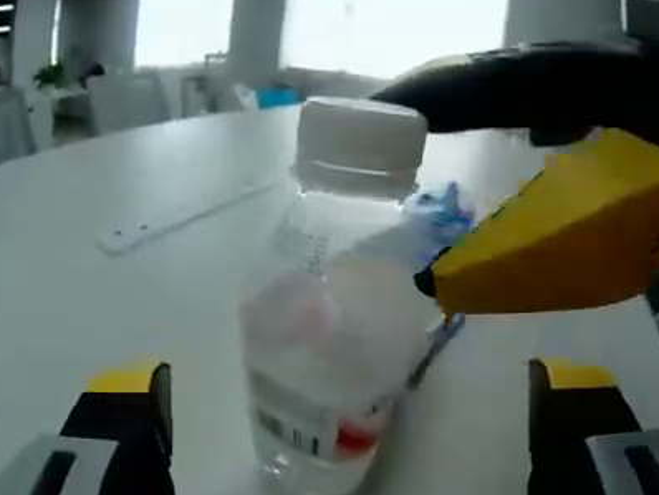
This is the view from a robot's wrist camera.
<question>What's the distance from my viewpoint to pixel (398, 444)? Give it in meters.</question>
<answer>0.183 m.</answer>
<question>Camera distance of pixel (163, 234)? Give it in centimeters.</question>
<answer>36.8 cm.</answer>
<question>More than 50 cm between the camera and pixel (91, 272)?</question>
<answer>No.</answer>
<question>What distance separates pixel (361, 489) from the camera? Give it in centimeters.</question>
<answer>15.5 cm.</answer>
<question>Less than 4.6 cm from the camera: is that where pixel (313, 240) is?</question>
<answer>No.</answer>
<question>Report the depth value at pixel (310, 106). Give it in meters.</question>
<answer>0.077 m.</answer>
